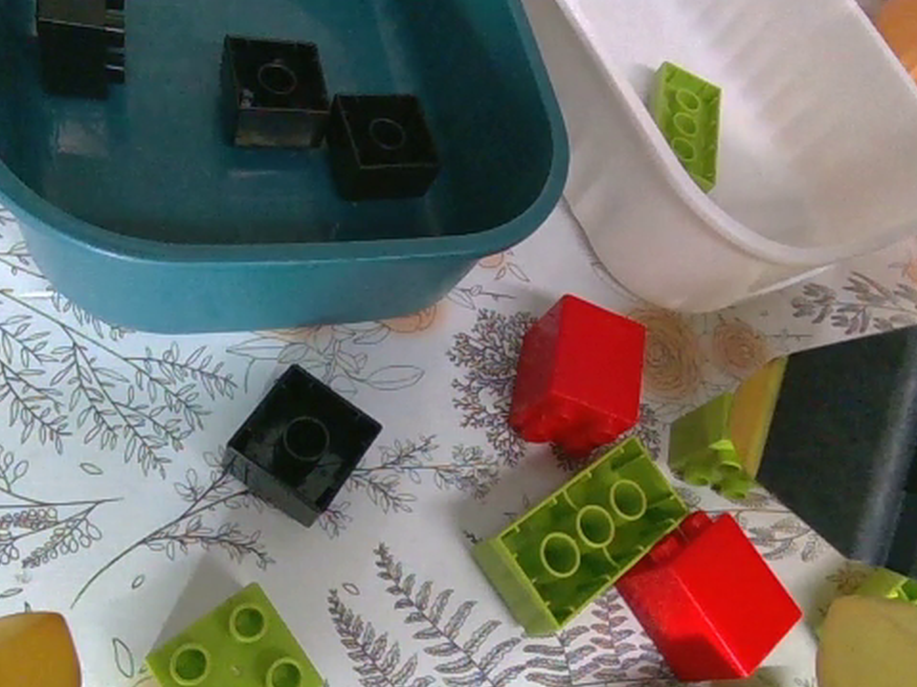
**Question:** Which direction of camera yaw, right or left, would bring the white tub seen at (839, 169) closer to the middle of the image?
[A] left [B] right
**Answer:** [B]

**Question:** If this shot were printed on clear film and looked at from the front, would the lime brick seen at (236, 670) appear on the right or left of the red lego seen at (703, 594)?
[A] right [B] left
**Answer:** [B]

**Question:** If air were blown at the white tub seen at (839, 169) from the photo's middle outward, which way would the white tub seen at (839, 169) be pushed, right or left?
[A] left [B] right
**Answer:** [B]

**Question:** After giving the photo a quarter turn to the left, is the gripper above or below the red lego seen at (703, 594)?
[A] below [B] above
**Answer:** [A]

